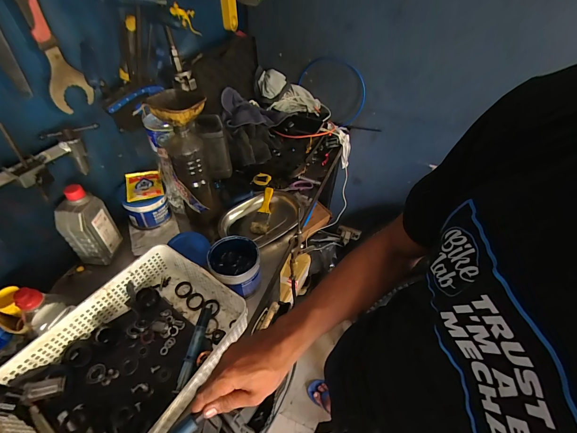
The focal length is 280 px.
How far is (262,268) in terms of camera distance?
64.4cm

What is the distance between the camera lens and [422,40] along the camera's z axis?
90.0 cm

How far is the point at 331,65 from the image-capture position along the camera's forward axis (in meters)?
1.031

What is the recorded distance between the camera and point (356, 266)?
41.9 cm

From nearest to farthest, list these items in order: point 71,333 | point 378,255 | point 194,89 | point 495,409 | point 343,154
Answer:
point 495,409, point 378,255, point 71,333, point 194,89, point 343,154

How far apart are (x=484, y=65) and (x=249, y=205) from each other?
0.828m

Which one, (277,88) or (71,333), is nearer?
(71,333)

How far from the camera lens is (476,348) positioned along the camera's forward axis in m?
0.223

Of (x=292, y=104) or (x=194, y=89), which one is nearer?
(x=194, y=89)

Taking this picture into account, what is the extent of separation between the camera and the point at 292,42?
0.947 metres

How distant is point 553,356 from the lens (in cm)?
17.2

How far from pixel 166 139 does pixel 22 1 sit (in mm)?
273

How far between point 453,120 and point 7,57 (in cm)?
111.7

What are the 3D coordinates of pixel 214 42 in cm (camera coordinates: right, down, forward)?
(-22.6, -53.3, 86.2)

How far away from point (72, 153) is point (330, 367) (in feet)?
2.239

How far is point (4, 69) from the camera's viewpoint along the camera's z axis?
1.362ft

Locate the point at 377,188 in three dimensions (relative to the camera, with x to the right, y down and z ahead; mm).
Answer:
(373, -115, 1173)

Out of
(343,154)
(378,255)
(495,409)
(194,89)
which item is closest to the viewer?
(495,409)

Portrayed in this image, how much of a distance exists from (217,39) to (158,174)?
0.472 m

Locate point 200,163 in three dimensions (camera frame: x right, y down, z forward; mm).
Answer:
(-193, -116, 617)

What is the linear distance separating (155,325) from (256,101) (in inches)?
30.02

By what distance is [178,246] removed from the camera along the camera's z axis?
2.099ft
